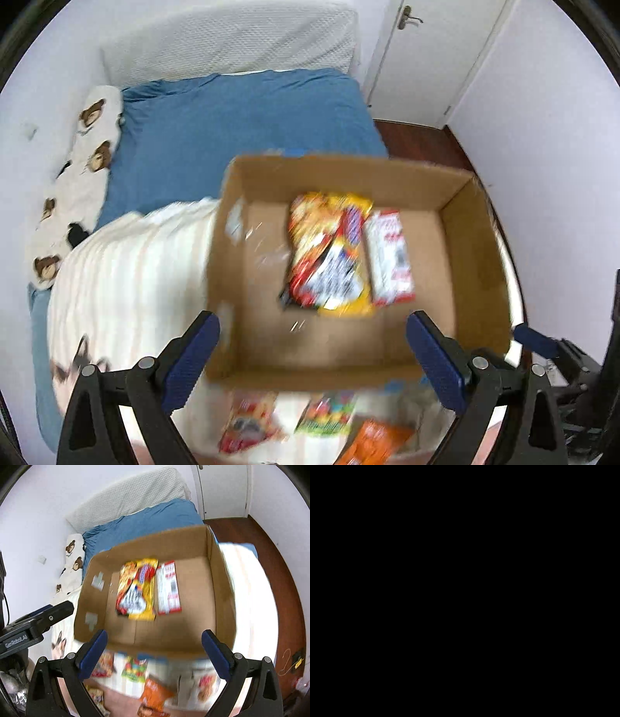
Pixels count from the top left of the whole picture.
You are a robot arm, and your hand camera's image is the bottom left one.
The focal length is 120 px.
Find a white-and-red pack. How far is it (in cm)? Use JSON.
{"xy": [168, 587], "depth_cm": 29.3}
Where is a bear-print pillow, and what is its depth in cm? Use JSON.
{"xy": [72, 558], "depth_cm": 102.7}
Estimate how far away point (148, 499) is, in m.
1.026
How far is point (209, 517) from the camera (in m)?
1.311
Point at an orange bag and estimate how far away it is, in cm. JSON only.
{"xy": [155, 694], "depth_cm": 20.7}
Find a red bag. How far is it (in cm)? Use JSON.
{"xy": [102, 664], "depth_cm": 29.5}
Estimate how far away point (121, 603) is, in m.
0.301
